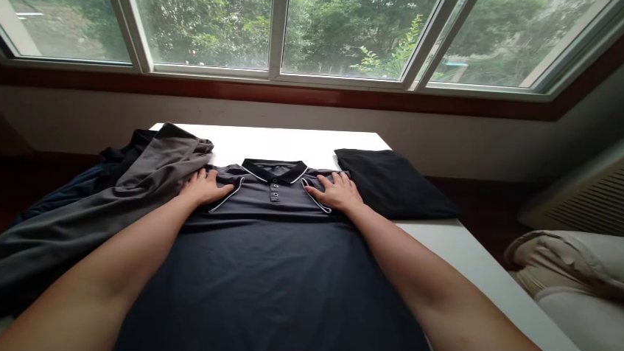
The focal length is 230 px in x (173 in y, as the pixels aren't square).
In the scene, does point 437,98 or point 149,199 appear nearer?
point 149,199

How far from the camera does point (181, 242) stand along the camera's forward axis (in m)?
0.424

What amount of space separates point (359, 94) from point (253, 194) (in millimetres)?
1334

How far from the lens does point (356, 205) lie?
518mm

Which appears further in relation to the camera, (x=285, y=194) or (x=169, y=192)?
(x=285, y=194)

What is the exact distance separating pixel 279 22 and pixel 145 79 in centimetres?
103.8

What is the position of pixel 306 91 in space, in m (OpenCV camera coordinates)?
(-0.040, -0.755, 1.496)

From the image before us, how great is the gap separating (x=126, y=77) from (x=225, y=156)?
1316mm

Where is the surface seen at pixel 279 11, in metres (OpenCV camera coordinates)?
(-0.134, -0.919, 0.872)

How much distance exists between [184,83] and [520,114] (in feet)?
7.534

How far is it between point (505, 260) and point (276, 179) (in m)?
1.380

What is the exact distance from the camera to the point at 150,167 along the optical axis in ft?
1.785

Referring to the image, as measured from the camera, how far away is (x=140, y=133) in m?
0.603

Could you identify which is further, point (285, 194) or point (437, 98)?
point (437, 98)

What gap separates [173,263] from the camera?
394 mm

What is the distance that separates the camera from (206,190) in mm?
495

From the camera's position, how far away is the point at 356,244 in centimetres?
49.1

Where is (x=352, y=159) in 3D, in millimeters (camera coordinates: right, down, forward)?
(119, -69, 735)

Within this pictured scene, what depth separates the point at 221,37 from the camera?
14.700ft

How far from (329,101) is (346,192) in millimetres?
1371

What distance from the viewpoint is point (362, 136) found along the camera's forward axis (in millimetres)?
862
